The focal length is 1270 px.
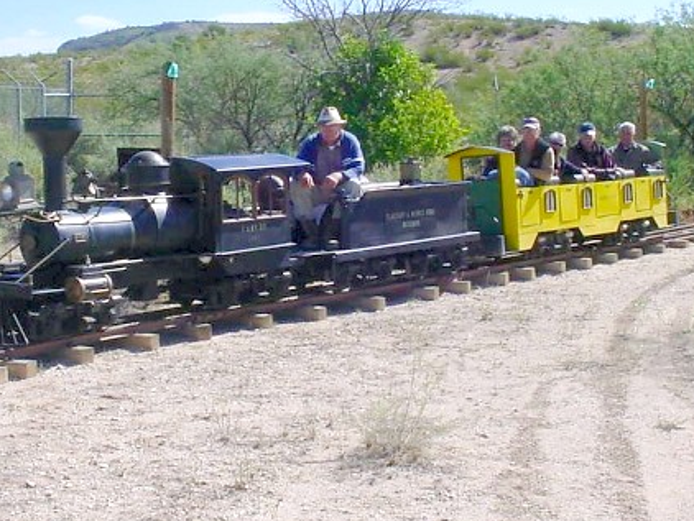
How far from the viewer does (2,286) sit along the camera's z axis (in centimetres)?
1188

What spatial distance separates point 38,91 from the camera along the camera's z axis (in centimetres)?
2399

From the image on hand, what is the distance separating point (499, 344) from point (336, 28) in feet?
59.5

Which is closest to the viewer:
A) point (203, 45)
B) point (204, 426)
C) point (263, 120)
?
point (204, 426)

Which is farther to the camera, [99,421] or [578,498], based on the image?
[99,421]

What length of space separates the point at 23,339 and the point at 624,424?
578 cm

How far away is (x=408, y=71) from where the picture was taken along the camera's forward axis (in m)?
26.4

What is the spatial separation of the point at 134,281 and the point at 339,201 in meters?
3.26

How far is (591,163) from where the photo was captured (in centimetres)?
2073

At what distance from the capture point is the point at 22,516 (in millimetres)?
7452

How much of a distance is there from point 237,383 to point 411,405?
1.81 m

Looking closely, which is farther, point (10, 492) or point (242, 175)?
point (242, 175)

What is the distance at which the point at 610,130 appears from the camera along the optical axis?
104 feet

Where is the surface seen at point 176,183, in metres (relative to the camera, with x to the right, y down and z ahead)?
(-1.85, -0.84, 13.84)

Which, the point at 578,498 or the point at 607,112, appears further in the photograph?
the point at 607,112

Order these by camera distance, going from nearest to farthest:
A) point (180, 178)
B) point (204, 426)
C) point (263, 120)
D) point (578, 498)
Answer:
point (578, 498), point (204, 426), point (180, 178), point (263, 120)

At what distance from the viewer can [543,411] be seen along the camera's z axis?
383 inches

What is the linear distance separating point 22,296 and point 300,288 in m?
4.47

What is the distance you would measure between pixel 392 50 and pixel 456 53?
50117 millimetres

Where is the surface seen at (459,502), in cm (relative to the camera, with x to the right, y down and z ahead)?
(66, 142, 756)

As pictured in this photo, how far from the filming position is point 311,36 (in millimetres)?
32389

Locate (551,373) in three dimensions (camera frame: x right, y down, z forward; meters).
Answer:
(1.80, 0.99, 11.21)

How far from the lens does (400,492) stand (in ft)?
25.5
